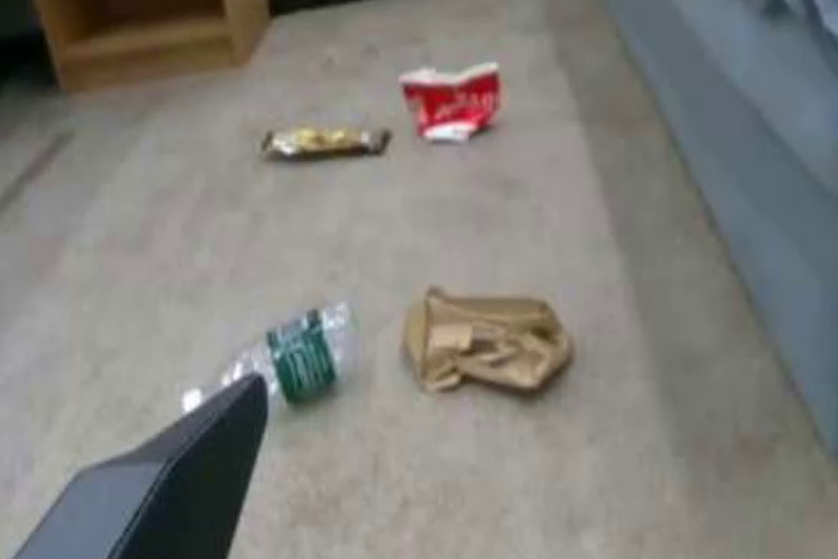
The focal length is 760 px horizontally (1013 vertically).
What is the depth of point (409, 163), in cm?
117.8
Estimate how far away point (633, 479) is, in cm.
64.8
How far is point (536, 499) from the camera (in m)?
0.643
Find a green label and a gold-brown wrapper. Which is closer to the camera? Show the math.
Green label: pixel (296, 346), depth ≈ 74.0 cm
Gold-brown wrapper: pixel (287, 142), depth ≈ 123.6 cm
Comparison: 74.0 < 123.6
Answer: green label
